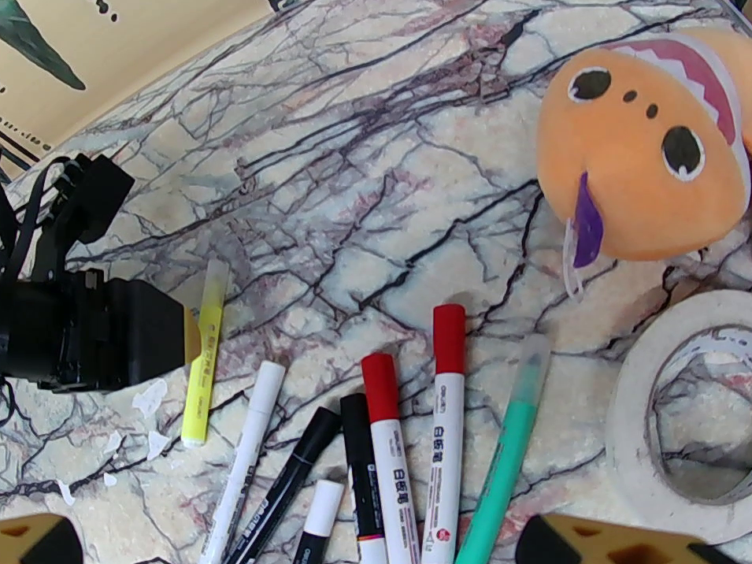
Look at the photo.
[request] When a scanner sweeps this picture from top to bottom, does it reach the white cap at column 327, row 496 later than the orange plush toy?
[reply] Yes
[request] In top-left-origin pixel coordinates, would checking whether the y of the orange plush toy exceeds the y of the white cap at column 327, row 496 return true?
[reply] No
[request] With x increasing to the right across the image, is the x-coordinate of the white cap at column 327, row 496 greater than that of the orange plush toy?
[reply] No
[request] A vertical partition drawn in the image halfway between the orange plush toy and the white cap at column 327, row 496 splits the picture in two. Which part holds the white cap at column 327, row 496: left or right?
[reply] Left
